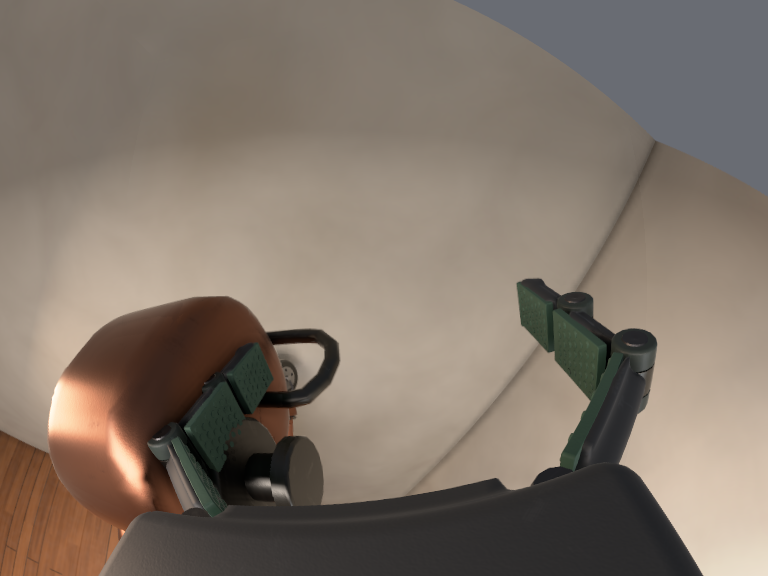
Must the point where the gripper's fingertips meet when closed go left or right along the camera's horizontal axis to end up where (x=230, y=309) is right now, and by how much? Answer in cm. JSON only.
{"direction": "left", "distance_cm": 8.6}

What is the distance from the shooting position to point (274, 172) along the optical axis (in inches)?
24.75

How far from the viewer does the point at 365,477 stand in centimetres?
149.8

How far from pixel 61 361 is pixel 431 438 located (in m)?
1.542

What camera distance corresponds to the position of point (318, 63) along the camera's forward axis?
0.518 m

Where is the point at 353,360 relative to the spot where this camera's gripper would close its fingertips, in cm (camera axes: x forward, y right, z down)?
(80.5, -9.2, 19.1)

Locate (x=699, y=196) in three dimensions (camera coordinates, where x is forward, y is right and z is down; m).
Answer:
(0.556, 0.798, -0.231)

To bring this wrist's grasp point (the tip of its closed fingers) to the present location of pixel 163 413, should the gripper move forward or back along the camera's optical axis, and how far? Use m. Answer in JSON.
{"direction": "back", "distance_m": 0.064}

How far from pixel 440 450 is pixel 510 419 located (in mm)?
456

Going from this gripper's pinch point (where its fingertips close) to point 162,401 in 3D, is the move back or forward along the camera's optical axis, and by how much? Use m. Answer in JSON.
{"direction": "back", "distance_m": 0.062}

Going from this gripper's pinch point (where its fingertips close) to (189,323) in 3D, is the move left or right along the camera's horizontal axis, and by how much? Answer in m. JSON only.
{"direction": "left", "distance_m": 0.093}

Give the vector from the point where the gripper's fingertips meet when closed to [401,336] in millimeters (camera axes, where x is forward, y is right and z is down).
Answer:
(777, 48, 114)

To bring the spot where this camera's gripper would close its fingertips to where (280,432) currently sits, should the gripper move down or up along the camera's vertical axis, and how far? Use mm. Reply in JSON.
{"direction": "down", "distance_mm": 66}

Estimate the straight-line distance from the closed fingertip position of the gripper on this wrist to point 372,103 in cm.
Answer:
56.1

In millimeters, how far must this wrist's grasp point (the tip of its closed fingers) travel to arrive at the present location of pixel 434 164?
589

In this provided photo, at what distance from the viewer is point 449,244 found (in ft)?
2.604

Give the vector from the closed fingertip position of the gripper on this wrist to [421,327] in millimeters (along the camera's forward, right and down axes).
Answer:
(769, 104, 87)

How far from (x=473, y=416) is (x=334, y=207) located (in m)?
1.039

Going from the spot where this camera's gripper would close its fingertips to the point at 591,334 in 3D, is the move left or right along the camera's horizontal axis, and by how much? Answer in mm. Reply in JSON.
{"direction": "right", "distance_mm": 67}

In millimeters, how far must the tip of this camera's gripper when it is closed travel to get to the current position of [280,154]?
568
